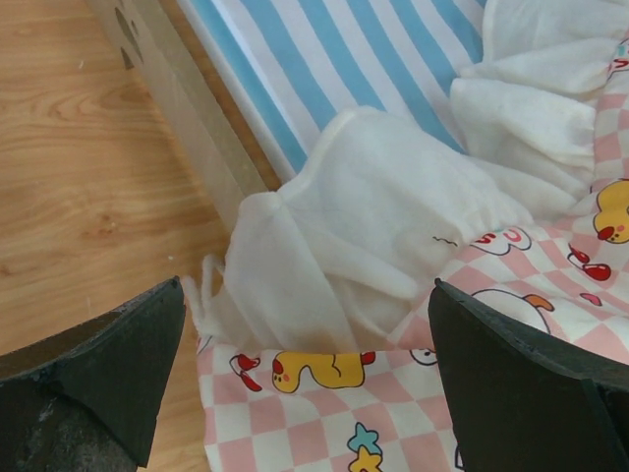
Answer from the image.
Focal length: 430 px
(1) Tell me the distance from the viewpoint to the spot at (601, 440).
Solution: approx. 0.063 m
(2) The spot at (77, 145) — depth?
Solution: approx. 0.333 m
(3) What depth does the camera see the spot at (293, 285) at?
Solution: approx. 0.182 m
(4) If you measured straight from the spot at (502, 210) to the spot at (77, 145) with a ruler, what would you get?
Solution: approx. 0.312 m
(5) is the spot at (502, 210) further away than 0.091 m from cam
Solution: yes
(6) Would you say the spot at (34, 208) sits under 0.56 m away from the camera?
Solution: yes
